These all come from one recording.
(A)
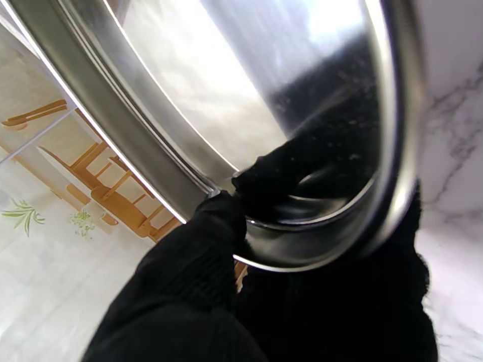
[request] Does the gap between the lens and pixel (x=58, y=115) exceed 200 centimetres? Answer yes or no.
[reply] no
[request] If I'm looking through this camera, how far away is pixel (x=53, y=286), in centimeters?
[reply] roughly 58.7 centimetres
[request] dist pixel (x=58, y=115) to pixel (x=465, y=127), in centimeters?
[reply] roughly 84.3 centimetres
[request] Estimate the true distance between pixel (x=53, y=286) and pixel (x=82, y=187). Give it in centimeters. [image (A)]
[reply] roughly 23.6 centimetres
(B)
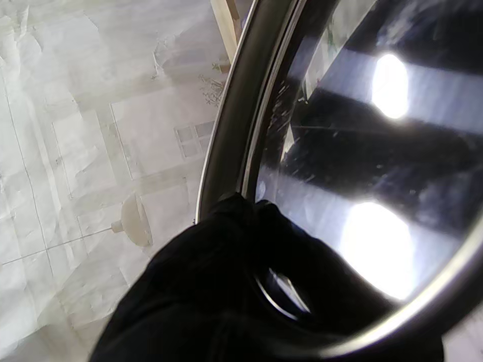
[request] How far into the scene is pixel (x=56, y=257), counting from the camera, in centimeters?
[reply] roughly 73.3 centimetres
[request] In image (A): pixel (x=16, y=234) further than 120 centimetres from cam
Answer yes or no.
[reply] no
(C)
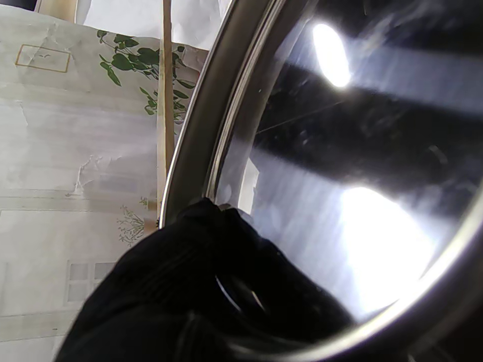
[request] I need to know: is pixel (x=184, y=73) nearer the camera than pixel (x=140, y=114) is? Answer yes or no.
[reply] no
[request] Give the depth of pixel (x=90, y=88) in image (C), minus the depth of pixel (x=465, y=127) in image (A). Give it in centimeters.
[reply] 67.9 centimetres
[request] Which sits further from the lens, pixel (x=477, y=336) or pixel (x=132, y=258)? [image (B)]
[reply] pixel (x=132, y=258)
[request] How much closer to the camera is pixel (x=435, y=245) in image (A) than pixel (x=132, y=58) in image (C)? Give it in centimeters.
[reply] 75.1 centimetres
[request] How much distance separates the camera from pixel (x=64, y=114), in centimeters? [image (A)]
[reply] roughly 72.3 centimetres
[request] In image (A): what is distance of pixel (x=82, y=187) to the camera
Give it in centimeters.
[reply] roughly 69.7 centimetres
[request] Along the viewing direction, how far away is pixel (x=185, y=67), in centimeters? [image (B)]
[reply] roughly 79.8 centimetres
